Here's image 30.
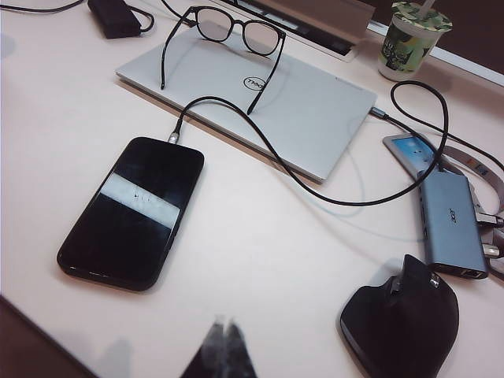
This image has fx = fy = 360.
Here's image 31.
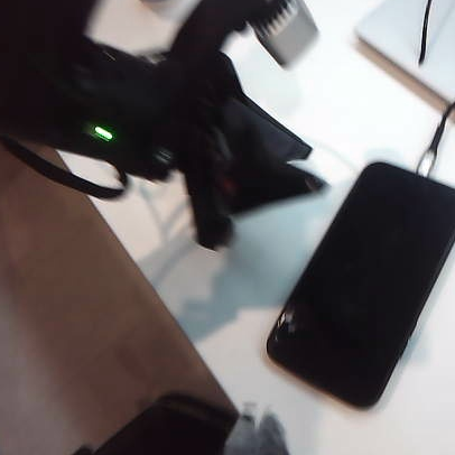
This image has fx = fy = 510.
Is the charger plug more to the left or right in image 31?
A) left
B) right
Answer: B) right
